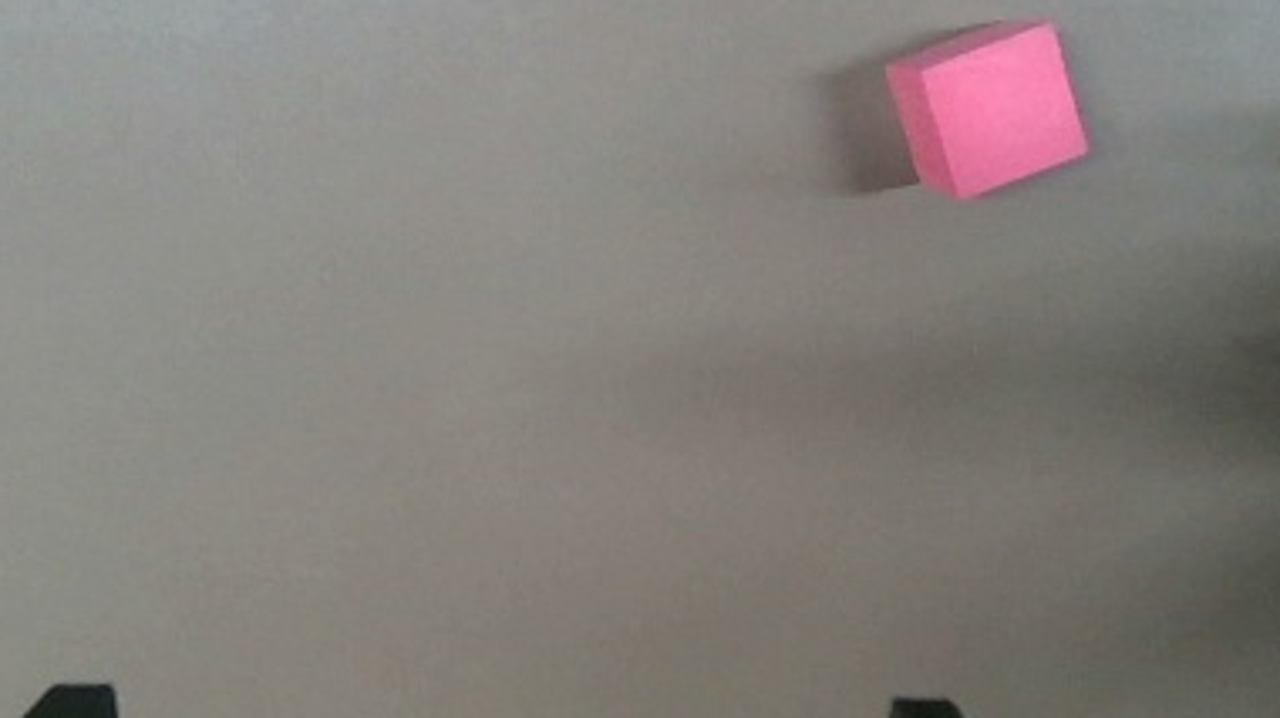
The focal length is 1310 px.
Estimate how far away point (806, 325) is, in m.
0.63
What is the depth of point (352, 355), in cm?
63.2
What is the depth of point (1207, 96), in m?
0.62
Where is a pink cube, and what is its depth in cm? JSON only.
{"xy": [985, 96], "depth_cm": 55.4}
